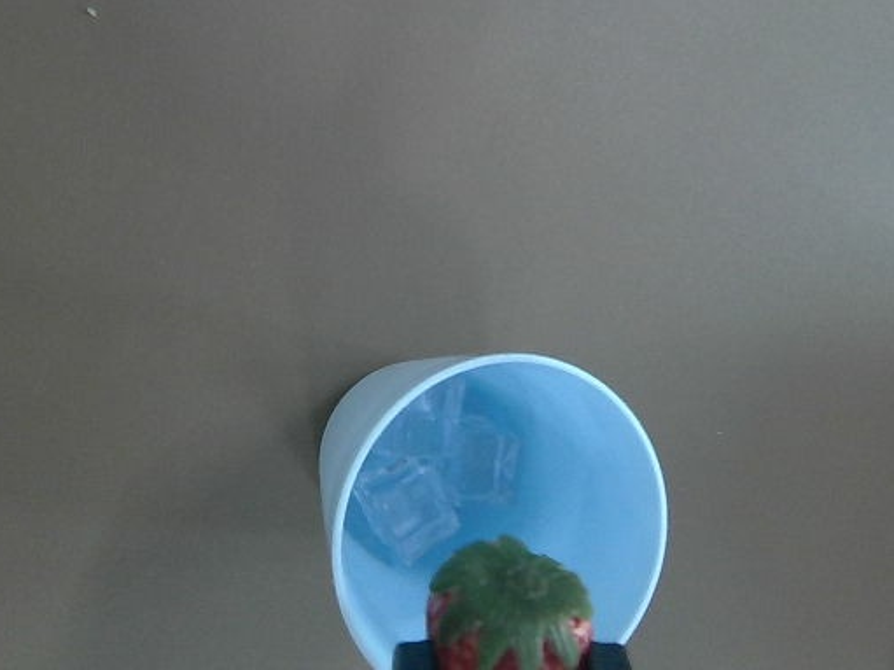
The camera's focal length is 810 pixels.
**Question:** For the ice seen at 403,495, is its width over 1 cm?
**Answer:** Yes.

